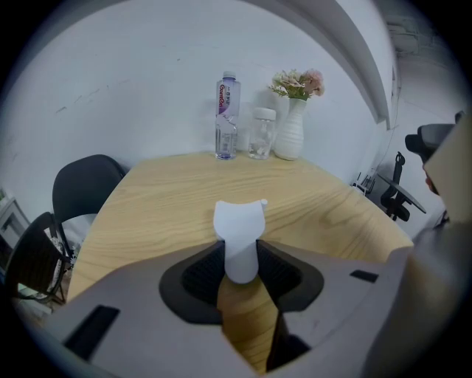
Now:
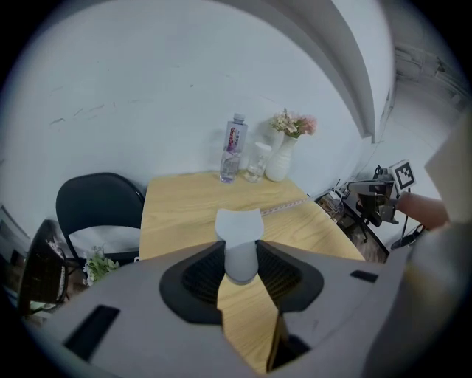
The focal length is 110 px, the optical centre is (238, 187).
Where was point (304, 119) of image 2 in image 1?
[307, 73]
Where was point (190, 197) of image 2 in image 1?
[173, 172]
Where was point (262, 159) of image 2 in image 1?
[266, 124]
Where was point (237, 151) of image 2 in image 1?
[232, 114]
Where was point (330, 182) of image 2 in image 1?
[350, 175]
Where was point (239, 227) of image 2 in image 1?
moved
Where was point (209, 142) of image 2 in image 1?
[202, 116]
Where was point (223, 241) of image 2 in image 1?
on the gripper
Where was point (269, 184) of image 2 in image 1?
[280, 162]
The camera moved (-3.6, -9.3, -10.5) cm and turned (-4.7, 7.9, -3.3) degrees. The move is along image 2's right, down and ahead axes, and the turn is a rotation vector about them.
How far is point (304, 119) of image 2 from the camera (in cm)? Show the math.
Same point in image 1: (307, 73)
Lens distortion: too large to triangulate
Depth ≈ 29.8 cm
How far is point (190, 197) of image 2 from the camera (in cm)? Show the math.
Same point in image 1: (173, 172)
Lens distortion: too large to triangulate
Depth ≈ 31.4 cm
